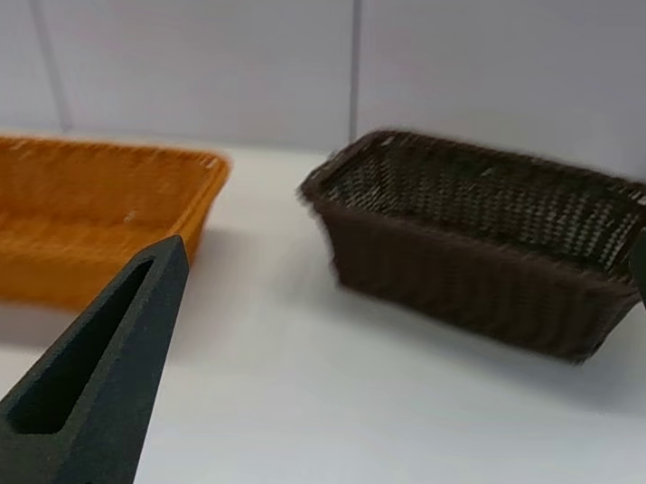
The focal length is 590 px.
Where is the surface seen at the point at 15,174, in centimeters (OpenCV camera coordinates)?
(-31.4, -6.8, 61.9)

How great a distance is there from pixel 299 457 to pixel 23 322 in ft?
0.899

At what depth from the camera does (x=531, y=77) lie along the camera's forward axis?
2.246 ft

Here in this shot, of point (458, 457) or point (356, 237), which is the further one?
point (356, 237)

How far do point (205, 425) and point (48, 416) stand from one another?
0.334m

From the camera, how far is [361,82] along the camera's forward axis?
72.8 centimetres

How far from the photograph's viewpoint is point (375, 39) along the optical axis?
0.695 meters

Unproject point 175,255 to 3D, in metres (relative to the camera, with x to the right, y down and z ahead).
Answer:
(-0.029, 0.003, 0.118)

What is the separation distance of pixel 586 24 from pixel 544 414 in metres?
0.452

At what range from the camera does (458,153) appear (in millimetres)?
574

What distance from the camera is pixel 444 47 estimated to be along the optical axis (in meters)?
0.684

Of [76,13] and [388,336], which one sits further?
[76,13]

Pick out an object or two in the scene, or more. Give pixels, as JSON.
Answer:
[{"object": "dark basket", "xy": [488, 235]}]

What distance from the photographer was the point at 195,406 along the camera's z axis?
416 mm

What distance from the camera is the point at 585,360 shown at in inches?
17.46

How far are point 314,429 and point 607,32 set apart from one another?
540 millimetres

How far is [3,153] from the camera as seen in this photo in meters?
0.612

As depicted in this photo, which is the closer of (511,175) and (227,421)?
(227,421)
